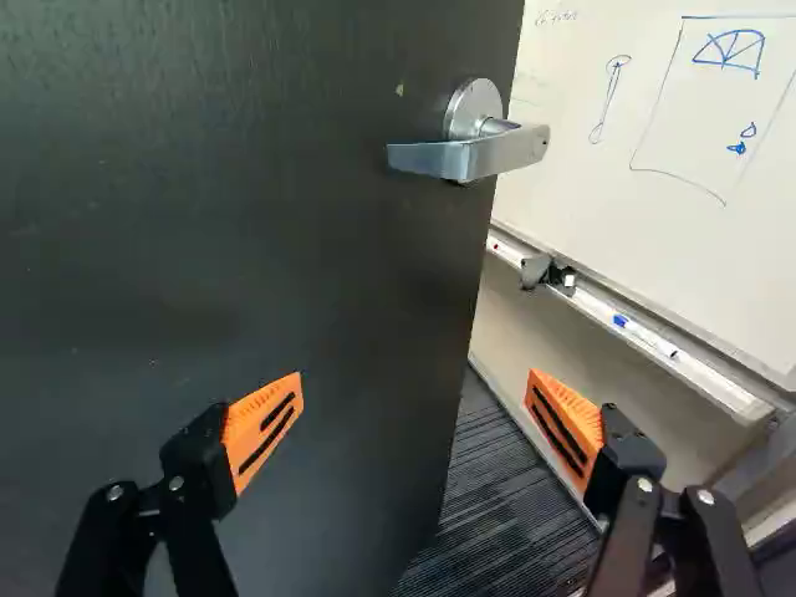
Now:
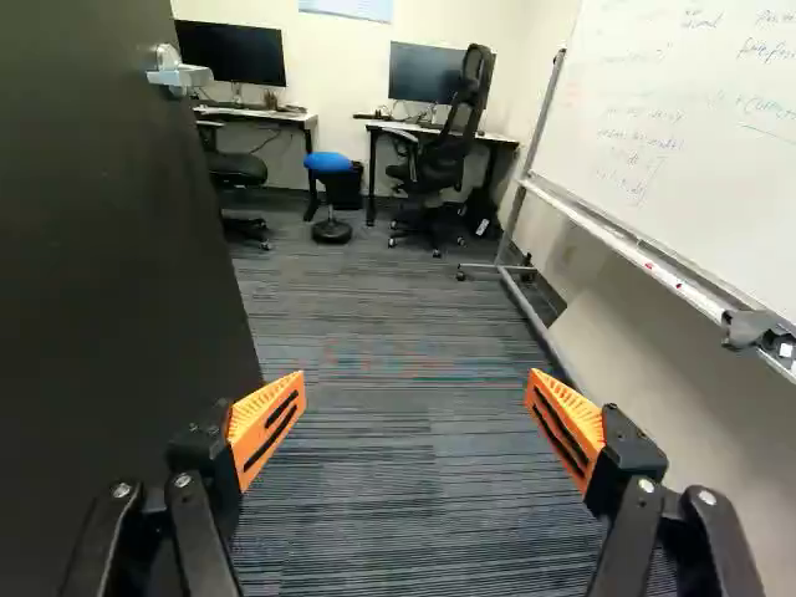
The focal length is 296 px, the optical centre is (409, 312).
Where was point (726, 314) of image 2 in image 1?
[523, 261]
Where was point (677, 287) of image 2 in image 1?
[494, 248]
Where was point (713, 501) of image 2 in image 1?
on the gripper
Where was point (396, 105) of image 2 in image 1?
hidden
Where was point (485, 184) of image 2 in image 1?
hidden
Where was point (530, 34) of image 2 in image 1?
hidden
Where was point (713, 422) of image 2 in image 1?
[557, 354]
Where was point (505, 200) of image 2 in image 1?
hidden
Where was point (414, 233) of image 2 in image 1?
hidden
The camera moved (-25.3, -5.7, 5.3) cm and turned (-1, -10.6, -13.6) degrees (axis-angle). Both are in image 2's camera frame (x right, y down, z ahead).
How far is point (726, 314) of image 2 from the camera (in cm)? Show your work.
Same point in image 1: (523, 261)
Lens distortion: too large to triangulate
Depth by eye: about 63.0 cm
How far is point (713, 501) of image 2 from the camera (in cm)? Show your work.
Same point in image 1: it moves with the camera, so can't triangulate
Depth by eye: about 9.4 cm
